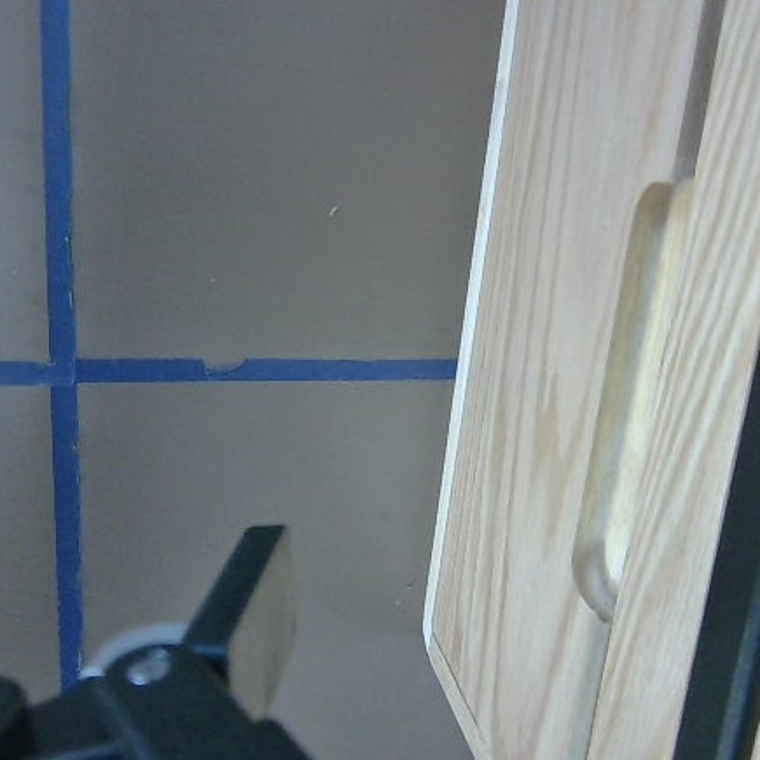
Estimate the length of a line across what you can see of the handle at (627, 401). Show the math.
Physical size ≈ 13.0 cm
Endpoints: (592, 606), (666, 184)
Size in the image = √((666 − 592)² + (606 − 184)²) = 428 px
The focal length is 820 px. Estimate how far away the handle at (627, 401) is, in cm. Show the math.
Depth = focal length × physical size / size in the image = 820 × 13.0 / 428 = 24.9 cm
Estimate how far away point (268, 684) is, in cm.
12.7
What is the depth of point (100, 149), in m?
0.31
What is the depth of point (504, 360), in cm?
33.0
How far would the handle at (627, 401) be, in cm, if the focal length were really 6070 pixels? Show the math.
Depth = focal length × physical size / size in the image = 6070 × 13.0 / 428 = 184.4 cm
